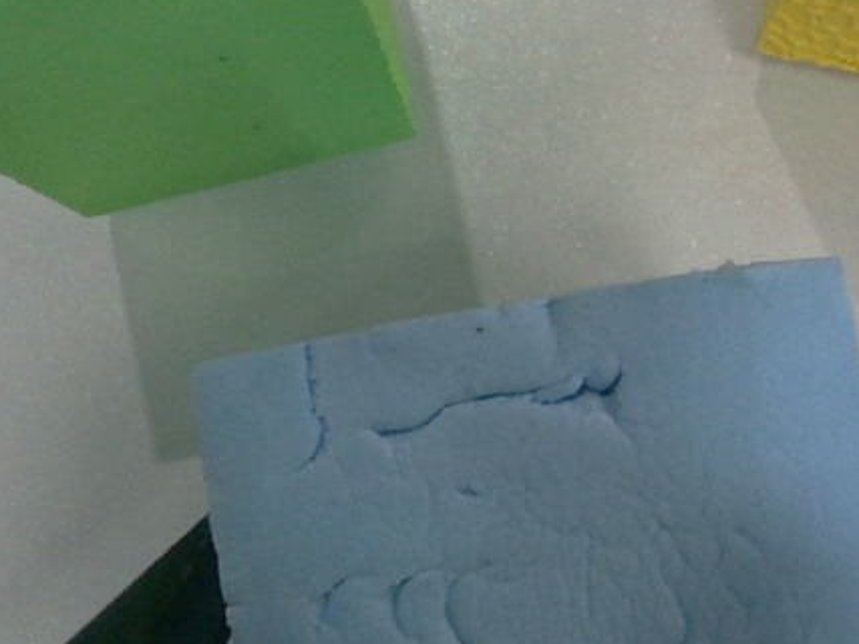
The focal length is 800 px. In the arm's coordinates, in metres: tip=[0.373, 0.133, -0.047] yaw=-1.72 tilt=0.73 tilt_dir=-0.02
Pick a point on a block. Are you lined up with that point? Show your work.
Block: pixel (558, 554)
Spot straight below the gripper: (509, 517)
Error right in the picture: about 0.005 m
Error up in the picture: about -0.002 m
Picture right, in the arm's axes = (cos(yaw), sin(yaw)) = (cos(-1.72), sin(-1.72)) = (-0.149, -0.989)
Picture up, in the arm's axes = (-sin(yaw), cos(yaw)) = (0.989, -0.149)
Move = error right * picture right + error up * picture up = 0.005 * (-0.149, -0.989) + (-0.002) * (0.989, -0.149) = (-0.003, -0.005) m
Goal = tip + move = (0.373, 0.133) + (-0.003, -0.005) = (0.370, 0.128) m
Length of the move = sqrt((-0.003)^2 + (-0.005)^2) = 0.006 m
Lined up (within 0.02 m)? 0.006 < 0.02, so yes
